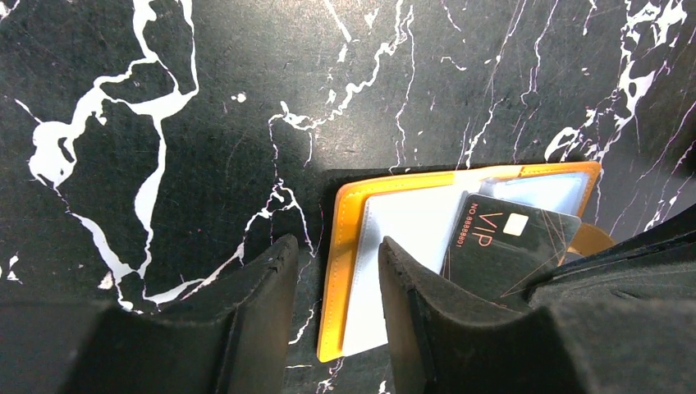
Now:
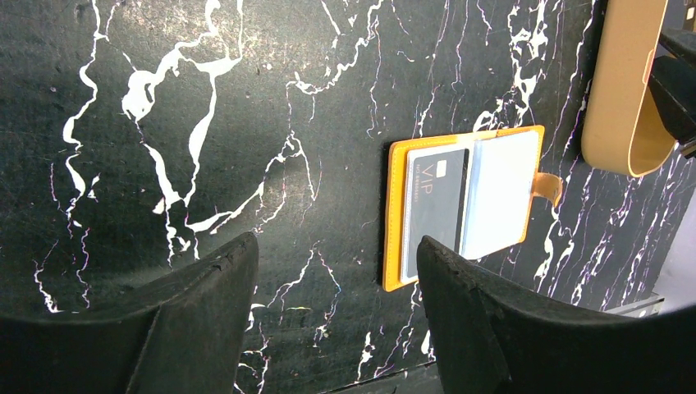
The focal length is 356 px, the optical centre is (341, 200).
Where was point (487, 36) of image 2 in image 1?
[588, 20]
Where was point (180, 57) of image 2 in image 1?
[104, 97]
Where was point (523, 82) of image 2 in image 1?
[632, 82]
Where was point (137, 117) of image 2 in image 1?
[55, 182]
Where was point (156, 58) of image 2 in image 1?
[68, 103]
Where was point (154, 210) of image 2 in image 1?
[100, 285]
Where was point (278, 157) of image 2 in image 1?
[262, 212]
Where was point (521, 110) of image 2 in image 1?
[622, 121]
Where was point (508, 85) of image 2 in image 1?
[608, 89]
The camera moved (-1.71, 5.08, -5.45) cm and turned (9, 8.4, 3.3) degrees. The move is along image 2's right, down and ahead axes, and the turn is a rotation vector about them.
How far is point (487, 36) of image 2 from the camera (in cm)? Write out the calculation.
Same point in image 1: (588, 20)
Lens distortion: small
With the camera's turn undone = (588, 20) rotated by (-9, -8.4, -3.3) degrees = (498, 86)
Parallax in y = 86 − 36 = 50 px
Pixels from centre = 86 − 200 = -114 px
Depth = (focal length × move down − pixels from centre × move ahead) ÷ parallax = (356 × 5.08 − (-114) × (-5.45)) ÷ 50 = (1808.48 − 621.3) ÷ 50 = 1187.18 ÷ 50 = 23.7 cm
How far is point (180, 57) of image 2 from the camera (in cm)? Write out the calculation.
Same point in image 1: (104, 97)
Lens distortion: small
With the camera's turn undone = (104, 97) rotated by (-9, -8.4, -3.3) degrees = (25, 163)
Parallax in x = 25 − 180 = -155 px
Pixels from centre = 25 − 341 = -316 px
Depth = (focal length × move right − pixels from centre × move ahead) ÷ parallax = (356 × (-1.71) − (-316) × (-5.45)) ÷ (-155) = (-608.76 − 1722.2) ÷ (-155) = -2330.96 ÷ (-155) = 15.0 cm
